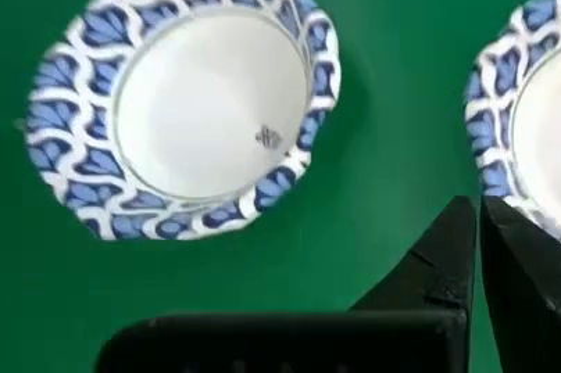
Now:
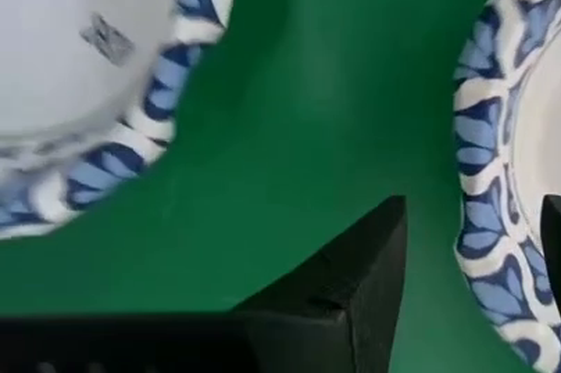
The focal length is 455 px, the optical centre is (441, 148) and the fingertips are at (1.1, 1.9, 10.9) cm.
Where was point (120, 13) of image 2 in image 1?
[274, 120]
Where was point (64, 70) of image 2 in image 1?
[244, 157]
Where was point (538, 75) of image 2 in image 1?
[521, 110]
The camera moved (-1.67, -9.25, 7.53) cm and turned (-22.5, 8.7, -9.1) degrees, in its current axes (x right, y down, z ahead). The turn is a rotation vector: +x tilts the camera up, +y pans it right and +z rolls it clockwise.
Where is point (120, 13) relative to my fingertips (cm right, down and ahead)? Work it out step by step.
Match in image 1: (274, 120)
Lens distortion: small
Corrected for the turn = (274, 120) rotated by (22.5, -8.7, 9.1) degrees = (186, -124)
Shift in y = -124 − 13 = -137 px
Pixels from centre = -124 − 148 = -272 px
Depth = (focal length × move down − pixels from centre × move ahead) ÷ shift = (455 × (-9.25) − (-272) × 7.53) ÷ (-137) = (-4208.75 − (-2048.16)) ÷ (-137) = -2160.59 ÷ (-137) = 15.8 cm
Right of the camera ≈ -11.3 cm
Down from the camera ≈ -4.8 cm
Offset = (right, down, depth) − fingertips = (-11.3, -4.8, 15.8) − (1.1, 1.9, 10.9) = (-12.4, -6.7, 4.9) cm
Would the fingertips close on that exact spot? no
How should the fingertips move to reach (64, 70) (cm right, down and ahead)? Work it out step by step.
Match in image 1: (244, 157)
Lens distortion: small
Corrected for the turn = (244, 157) rotated by (22.5, -8.7, 9.1) degrees = (148, -82)
Shift in y = -82 − 70 = -152 px
Pixels from centre = -82 − 148 = -230 px
Depth = (focal length × move down − pixels from centre × move ahead) ÷ shift = (455 × (-9.25) − (-230) × 7.53) ÷ (-152) = (-4208.75 − (-1731.9)) ÷ (-152) = -2476.85 ÷ (-152) = 16.3 cm
Right of the camera ≈ -13.7 cm
Down from the camera ≈ -2.9 cm
Offset = (right, down, depth) − fingertips = (-13.7, -2.9, 16.3) − (1.1, 1.9, 10.9) = (-14.8, -4.8, 5.4) cm
Would the fingertips close on that exact spot? no
